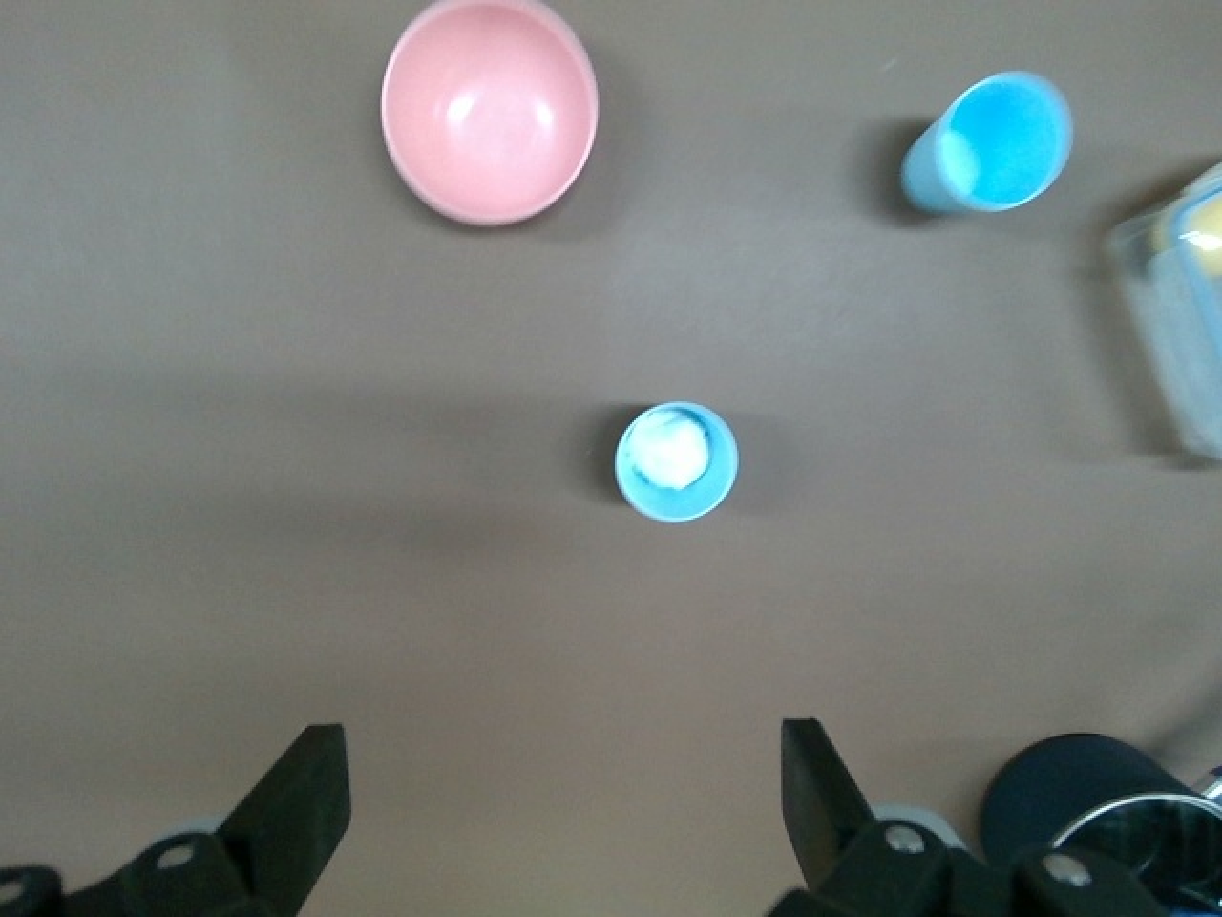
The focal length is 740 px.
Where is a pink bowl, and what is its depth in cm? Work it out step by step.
Pixel: (489, 109)
Opposite edges: (380, 113), (598, 113)
Apparent span = 598 − 380 = 218 px
Actual span ≈ 13.7 cm
Distance = focal length × actual span / apparent span = 740 × 13.7 / 218 = 46.5 cm
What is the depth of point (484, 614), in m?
0.57
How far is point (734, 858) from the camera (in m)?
0.62
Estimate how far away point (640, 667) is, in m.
0.58
